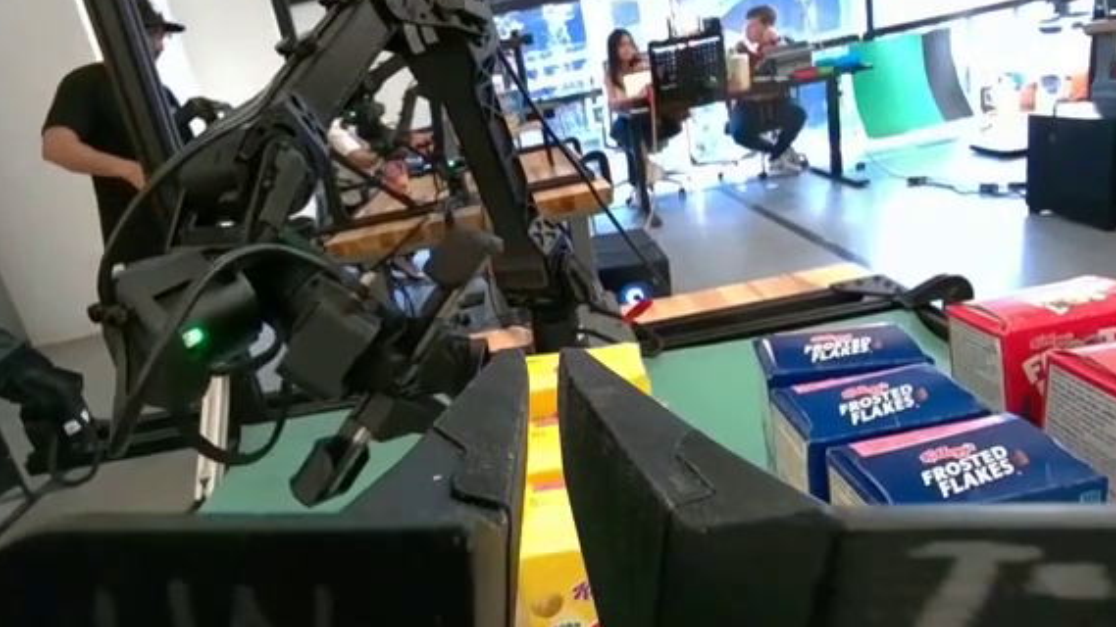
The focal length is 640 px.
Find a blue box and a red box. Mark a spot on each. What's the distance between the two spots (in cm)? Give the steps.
Blue box: pixel (820, 355), depth ≈ 30.1 cm
Red box: pixel (1060, 316), depth ≈ 28.8 cm
Gap across the image ≈ 10.6 cm
Depth gap = 30.1 - 28.8 = 1.3 cm
Total distance = √(gap across the image² + depth gap²) = √(10.6² + 1.3²) = 10.7 cm
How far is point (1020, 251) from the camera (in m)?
2.49
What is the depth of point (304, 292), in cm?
34.3
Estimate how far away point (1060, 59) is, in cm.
363.5
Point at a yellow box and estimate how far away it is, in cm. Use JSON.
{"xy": [556, 590], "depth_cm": 22.8}
